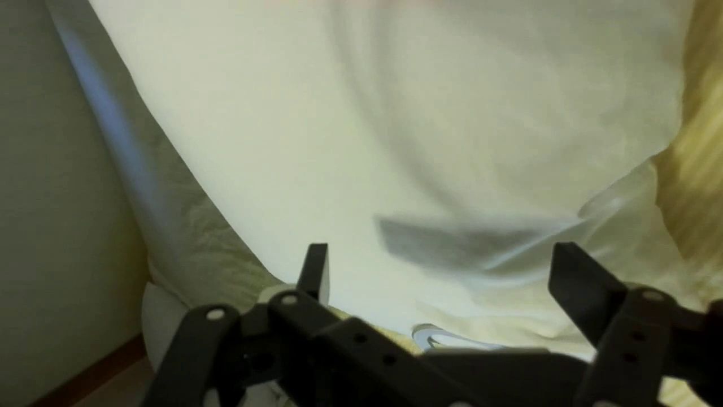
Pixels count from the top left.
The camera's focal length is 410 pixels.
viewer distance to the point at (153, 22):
21 cm
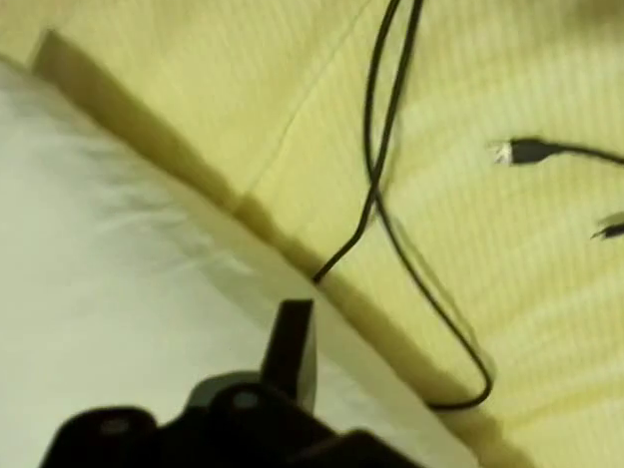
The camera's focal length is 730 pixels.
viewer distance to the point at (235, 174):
50 cm
